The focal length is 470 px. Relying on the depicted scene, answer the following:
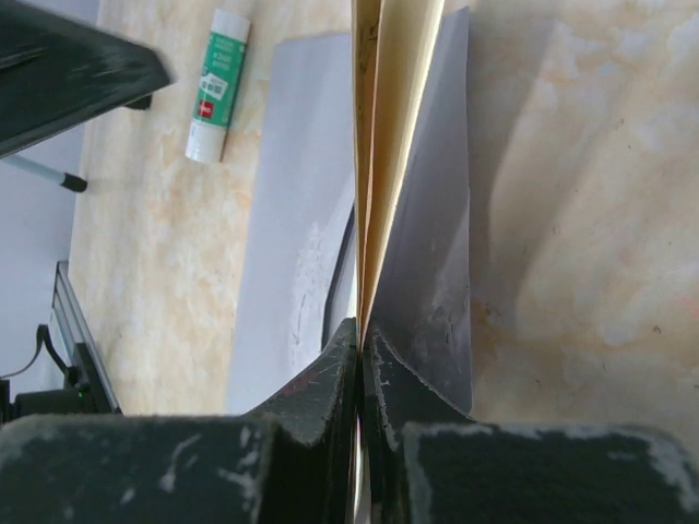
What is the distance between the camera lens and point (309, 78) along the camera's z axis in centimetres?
21.8

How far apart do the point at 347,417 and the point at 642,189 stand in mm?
85

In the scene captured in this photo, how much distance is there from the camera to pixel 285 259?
0.747ft

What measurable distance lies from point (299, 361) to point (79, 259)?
50.9 cm

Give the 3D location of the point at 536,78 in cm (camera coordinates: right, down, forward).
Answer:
(5.2, -5.1, 12.9)

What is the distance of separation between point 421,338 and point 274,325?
10.0cm

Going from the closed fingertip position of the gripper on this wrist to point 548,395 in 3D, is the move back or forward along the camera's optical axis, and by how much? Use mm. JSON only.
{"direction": "back", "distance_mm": 27}

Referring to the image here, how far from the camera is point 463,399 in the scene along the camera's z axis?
0.14m

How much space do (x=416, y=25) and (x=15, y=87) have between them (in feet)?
0.43

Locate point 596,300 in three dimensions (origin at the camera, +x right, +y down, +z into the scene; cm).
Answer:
(6.2, 1.0, 11.4)

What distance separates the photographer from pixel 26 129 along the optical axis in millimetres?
161

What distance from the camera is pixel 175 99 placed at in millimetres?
357

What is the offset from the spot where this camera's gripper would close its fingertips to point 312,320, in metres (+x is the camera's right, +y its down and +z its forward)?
(-0.020, 0.004, 0.059)

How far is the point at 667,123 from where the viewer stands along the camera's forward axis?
0.10 m

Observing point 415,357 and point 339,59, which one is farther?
point 339,59

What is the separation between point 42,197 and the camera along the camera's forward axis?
66.7 cm

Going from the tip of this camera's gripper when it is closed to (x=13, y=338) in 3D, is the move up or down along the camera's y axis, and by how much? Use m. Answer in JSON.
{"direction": "down", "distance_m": 0.092}

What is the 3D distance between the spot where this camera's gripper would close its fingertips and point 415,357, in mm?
21

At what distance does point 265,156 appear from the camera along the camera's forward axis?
9.70 inches

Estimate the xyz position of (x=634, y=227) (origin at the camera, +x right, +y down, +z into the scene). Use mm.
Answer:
(67, -8, 108)

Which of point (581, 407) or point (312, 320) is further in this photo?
point (312, 320)

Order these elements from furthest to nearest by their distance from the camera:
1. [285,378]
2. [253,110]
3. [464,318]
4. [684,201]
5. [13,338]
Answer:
[13,338], [253,110], [285,378], [464,318], [684,201]

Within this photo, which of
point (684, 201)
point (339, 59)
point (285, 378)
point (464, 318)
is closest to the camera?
point (684, 201)

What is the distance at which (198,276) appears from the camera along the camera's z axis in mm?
309

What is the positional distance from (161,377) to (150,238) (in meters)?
0.11

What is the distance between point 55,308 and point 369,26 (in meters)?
0.76

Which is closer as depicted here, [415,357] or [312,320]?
[415,357]
